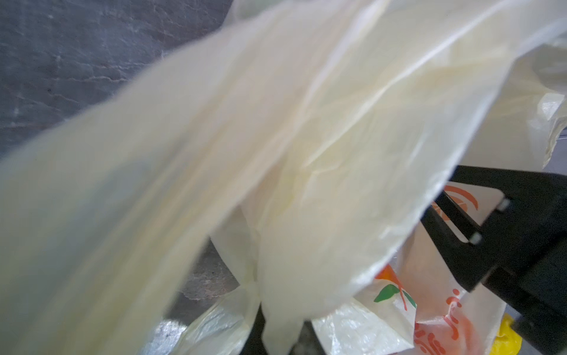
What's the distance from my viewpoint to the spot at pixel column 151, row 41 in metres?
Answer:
About 0.124 m from the camera.
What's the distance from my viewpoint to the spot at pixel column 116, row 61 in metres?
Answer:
About 0.115 m from the camera.
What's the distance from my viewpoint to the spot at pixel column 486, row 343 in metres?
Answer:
About 0.147 m from the camera.
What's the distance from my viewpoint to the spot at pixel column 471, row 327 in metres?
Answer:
About 0.150 m from the camera.
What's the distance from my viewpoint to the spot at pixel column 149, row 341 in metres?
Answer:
About 0.113 m from the camera.
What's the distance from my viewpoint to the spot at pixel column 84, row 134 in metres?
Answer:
About 0.106 m from the camera.
